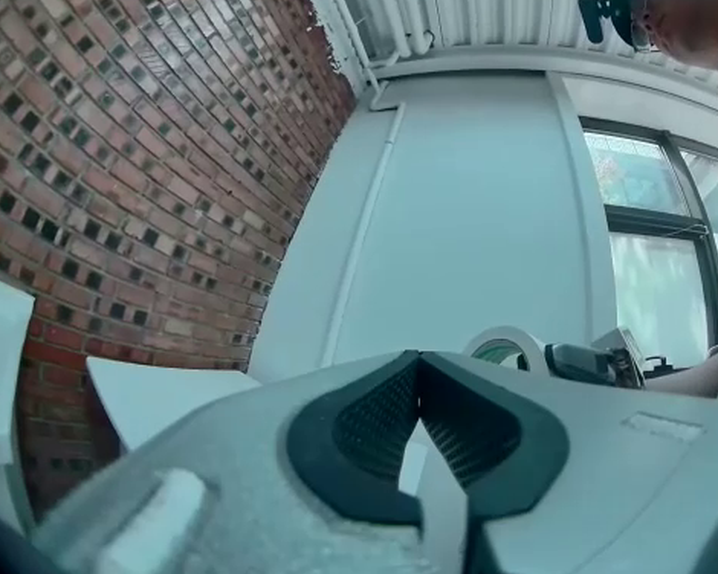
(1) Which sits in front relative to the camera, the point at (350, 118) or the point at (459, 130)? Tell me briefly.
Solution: The point at (459, 130).
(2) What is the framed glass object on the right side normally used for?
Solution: Letting in daylight
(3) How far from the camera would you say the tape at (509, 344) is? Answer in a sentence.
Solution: The depth is 20.9 centimeters.
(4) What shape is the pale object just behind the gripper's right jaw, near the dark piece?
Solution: It is rounded, like a ring.
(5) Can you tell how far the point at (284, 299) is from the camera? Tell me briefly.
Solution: 106.3 centimeters or so.
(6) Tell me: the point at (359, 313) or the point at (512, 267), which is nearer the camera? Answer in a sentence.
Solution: The point at (512, 267) sits closer.
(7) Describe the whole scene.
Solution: A gripper with black ridged jaws fills the lower part of a wide-angle indoor view. Behind it are a brick wall on the left, a plain pale wall with a pipe in the middle, and a dark-framed window on the right. Part of a person's face shows at the top right, under a ribbed ceiling.
